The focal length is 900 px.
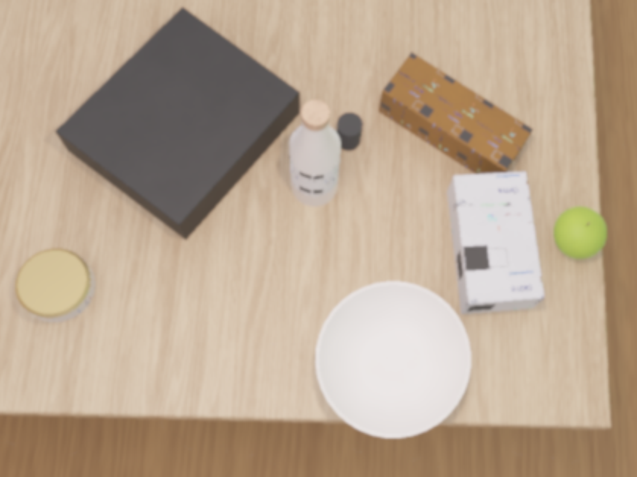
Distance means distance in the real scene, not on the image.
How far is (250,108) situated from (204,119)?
0.189ft

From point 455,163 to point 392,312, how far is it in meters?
0.228

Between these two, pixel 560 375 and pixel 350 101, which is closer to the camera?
pixel 560 375

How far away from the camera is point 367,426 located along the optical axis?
1076mm

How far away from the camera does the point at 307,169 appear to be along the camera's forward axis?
106.9cm

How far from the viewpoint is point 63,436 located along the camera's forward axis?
171.3cm

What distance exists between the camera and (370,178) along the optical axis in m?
1.208

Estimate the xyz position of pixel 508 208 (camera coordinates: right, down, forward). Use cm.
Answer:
(24.1, -3.7, 113.1)

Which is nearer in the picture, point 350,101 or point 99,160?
point 99,160

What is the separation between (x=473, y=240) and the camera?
1119 mm

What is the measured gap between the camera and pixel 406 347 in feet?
3.740

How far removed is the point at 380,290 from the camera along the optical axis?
3.677ft

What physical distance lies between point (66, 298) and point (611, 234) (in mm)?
1148

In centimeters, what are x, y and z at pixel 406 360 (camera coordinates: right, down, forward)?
(11.1, 15.3, 113.5)

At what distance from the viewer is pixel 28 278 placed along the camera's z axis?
3.711 ft

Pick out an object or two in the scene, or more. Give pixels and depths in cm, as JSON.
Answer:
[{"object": "box", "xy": [494, 242], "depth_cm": 111.8}, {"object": "can", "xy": [55, 284], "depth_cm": 112.9}, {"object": "bottle", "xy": [315, 157], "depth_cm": 104.7}, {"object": "bowl", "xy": [392, 359], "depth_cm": 113.6}]

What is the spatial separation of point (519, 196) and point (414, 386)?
27.4cm
